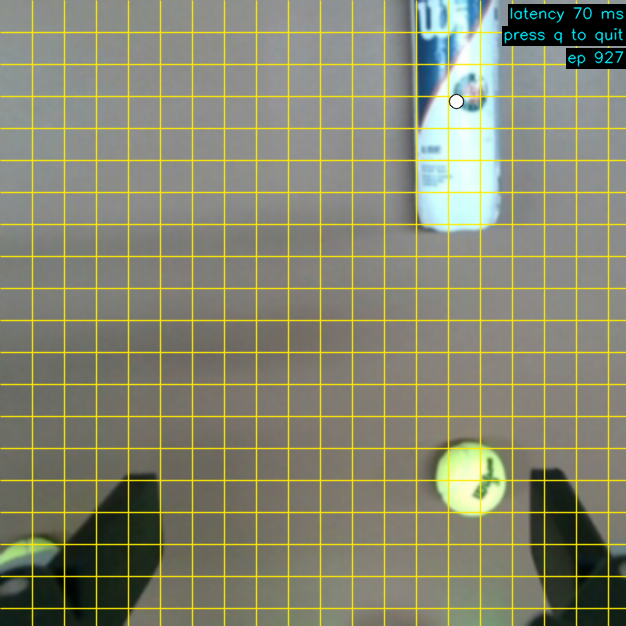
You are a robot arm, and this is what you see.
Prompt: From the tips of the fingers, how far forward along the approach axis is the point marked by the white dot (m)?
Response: about 0.364 metres

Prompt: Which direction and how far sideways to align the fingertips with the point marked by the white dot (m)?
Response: right 0.070 metres

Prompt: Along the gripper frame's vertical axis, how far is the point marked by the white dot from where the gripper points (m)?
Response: up 0.140 metres

